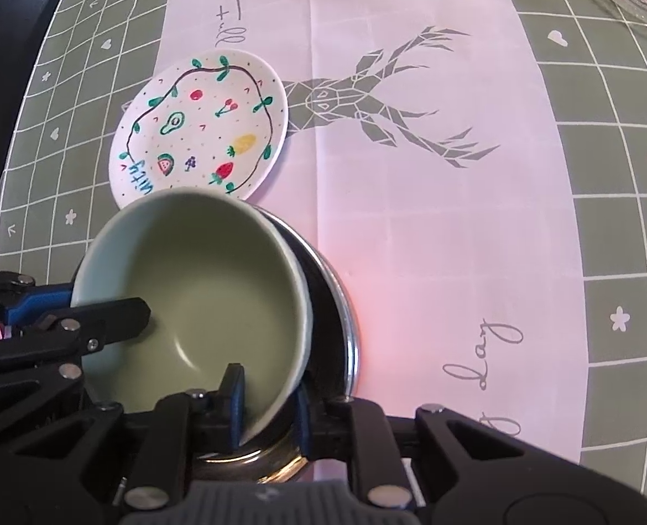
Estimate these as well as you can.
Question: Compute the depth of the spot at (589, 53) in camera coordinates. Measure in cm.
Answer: About 22.2 cm.

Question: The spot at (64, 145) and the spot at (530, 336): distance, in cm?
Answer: About 41.0 cm.

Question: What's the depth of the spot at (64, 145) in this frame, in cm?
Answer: About 33.0 cm.

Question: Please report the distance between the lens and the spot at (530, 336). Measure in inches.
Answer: About 8.1 in.

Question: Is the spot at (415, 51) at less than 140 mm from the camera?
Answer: Nope.

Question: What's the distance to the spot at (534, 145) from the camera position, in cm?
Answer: About 22.4 cm.

